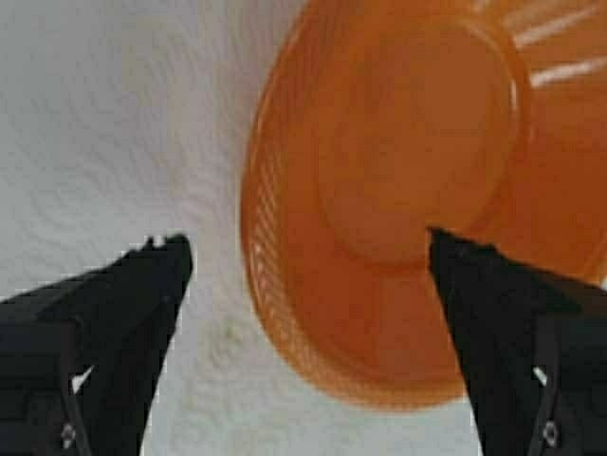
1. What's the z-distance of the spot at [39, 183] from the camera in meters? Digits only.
0.166
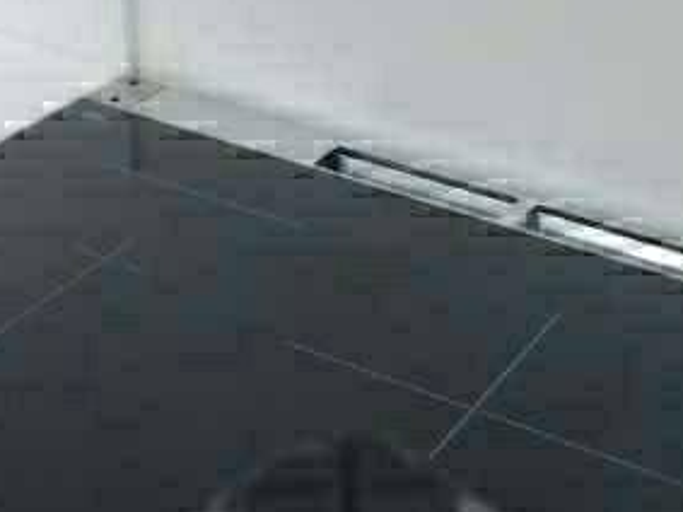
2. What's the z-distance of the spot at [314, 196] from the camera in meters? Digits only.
0.970
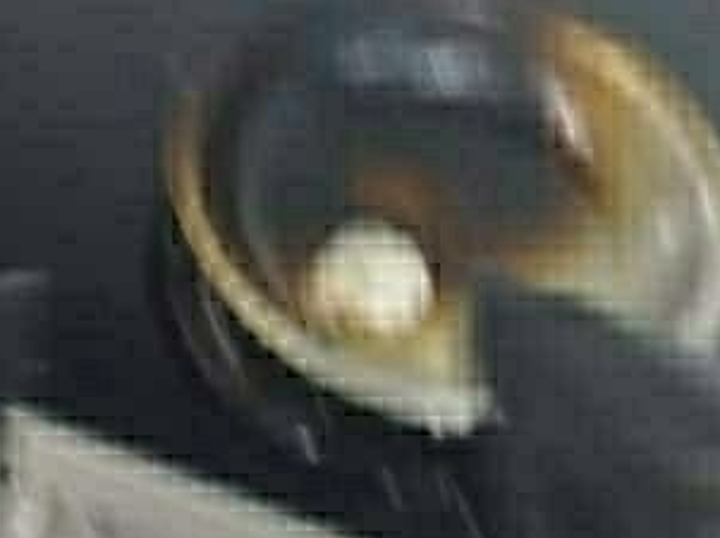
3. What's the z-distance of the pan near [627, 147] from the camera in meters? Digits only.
0.560
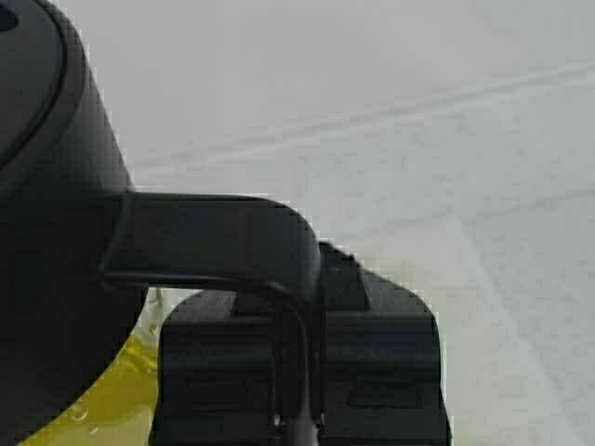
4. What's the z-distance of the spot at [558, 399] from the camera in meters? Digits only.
0.293
